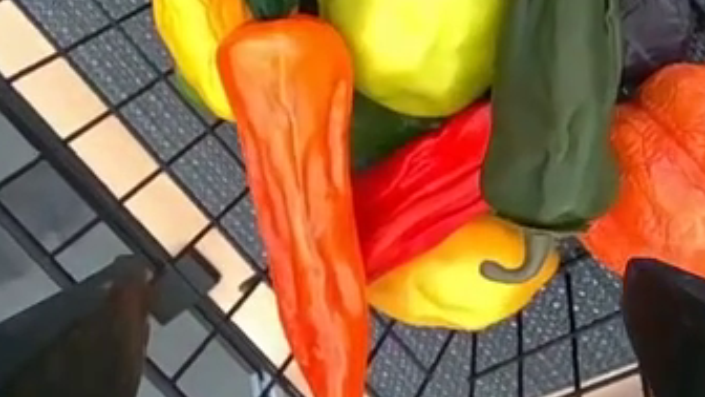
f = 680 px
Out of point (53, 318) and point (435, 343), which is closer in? Point (53, 318).
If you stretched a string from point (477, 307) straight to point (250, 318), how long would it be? 154 mm.
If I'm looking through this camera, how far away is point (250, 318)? 373 mm.
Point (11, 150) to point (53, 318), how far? 324 mm.
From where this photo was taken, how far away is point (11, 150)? 365 mm.
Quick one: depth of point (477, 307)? 261 mm.
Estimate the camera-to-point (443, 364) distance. 343 mm.
